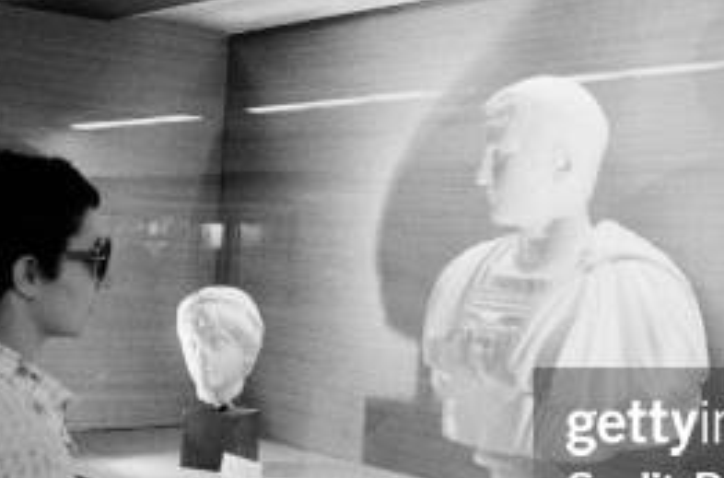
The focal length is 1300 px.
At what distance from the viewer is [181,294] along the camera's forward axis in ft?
7.83

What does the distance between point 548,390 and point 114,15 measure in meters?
1.20

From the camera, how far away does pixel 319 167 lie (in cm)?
226

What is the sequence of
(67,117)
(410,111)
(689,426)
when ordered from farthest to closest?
(67,117)
(410,111)
(689,426)

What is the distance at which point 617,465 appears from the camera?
1.66m

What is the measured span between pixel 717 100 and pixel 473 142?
43 cm

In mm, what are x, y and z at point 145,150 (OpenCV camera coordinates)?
(-407, -166, 2444)

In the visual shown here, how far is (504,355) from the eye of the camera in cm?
172

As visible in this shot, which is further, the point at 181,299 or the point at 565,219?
the point at 181,299

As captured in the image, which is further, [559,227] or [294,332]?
[294,332]

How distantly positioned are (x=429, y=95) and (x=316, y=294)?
0.41 meters

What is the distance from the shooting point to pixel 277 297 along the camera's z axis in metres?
2.29

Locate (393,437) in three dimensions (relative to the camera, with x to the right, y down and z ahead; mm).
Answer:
(52, 324, 2105)

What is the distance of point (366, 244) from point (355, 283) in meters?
0.07

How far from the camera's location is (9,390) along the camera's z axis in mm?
1433

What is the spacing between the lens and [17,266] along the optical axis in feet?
5.05

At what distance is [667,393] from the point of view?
160 cm

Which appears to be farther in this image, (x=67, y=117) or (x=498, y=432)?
(x=67, y=117)

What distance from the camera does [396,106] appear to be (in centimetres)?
213

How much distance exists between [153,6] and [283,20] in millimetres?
239

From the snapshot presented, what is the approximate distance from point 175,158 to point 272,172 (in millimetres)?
207

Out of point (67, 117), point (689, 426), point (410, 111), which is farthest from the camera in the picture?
point (67, 117)

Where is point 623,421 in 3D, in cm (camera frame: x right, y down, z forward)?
(33, 23, 161)
